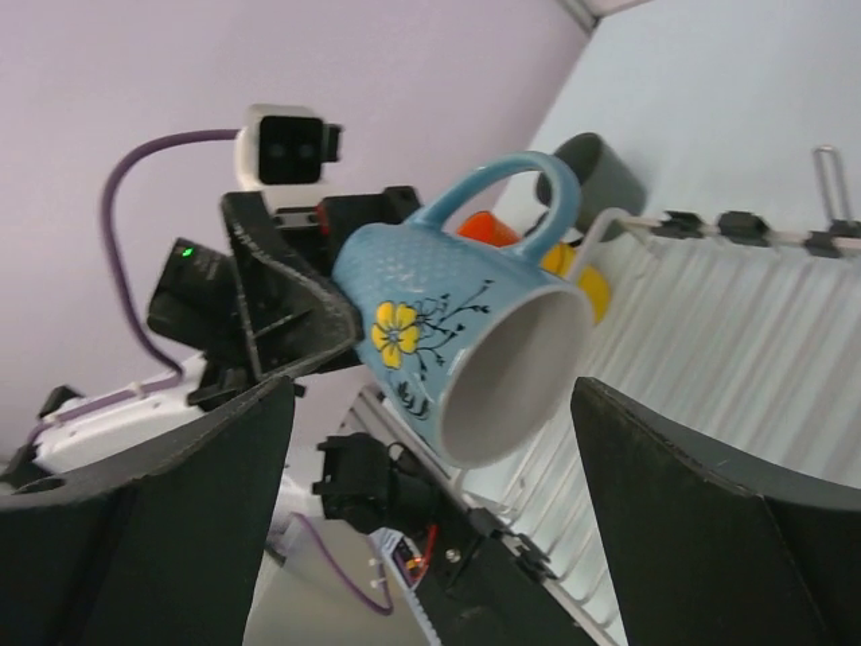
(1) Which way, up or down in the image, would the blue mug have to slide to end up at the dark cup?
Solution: Up.
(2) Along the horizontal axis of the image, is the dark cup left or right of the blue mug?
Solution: Right.
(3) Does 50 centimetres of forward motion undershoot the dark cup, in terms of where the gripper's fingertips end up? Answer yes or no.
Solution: No.
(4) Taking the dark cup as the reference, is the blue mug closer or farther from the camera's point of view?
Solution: Closer.
